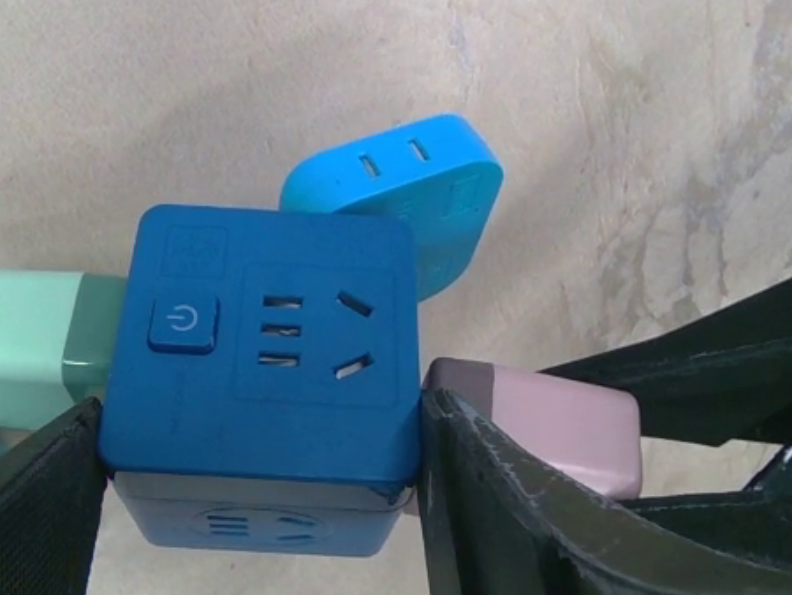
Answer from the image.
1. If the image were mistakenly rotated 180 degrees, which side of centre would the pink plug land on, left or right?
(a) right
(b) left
b
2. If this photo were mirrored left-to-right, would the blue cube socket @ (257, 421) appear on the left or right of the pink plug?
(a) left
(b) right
b
